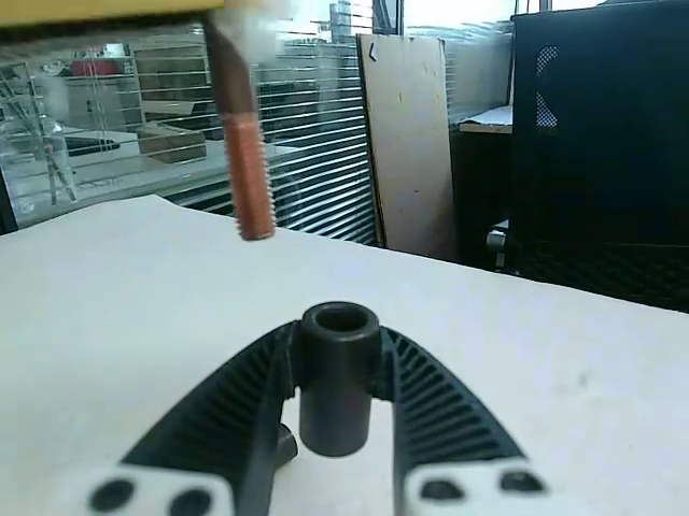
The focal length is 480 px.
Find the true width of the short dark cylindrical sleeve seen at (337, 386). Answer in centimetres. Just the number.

1.7

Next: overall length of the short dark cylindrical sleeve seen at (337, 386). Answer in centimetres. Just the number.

4.1

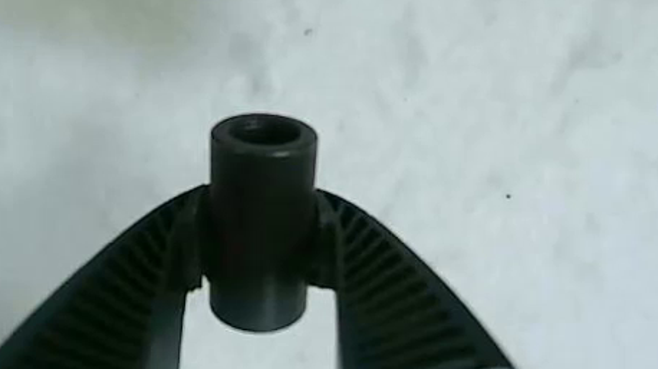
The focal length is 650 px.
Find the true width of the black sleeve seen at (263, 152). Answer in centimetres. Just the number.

2.0

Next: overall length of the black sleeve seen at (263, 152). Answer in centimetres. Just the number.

4.1

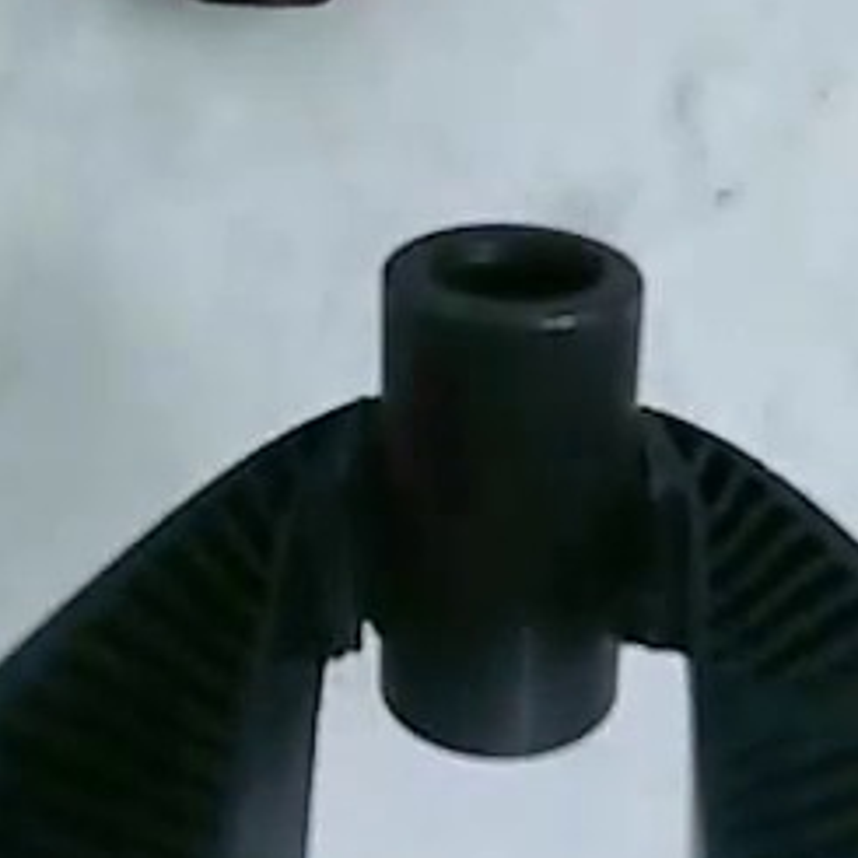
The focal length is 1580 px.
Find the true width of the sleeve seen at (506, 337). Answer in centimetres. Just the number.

2.2

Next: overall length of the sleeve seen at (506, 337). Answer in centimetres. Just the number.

4.2

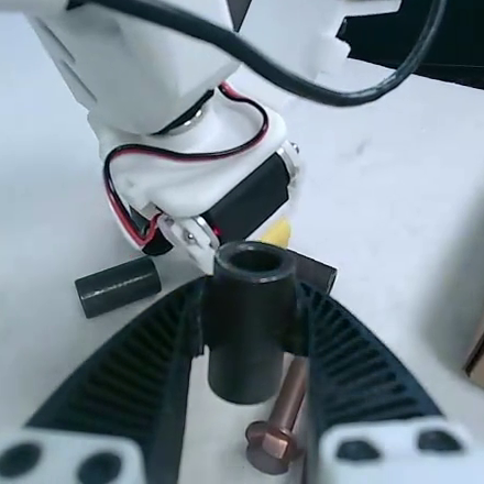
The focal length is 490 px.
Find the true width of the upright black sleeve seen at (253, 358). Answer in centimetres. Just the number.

2.2

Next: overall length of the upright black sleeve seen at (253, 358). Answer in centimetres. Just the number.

3.9

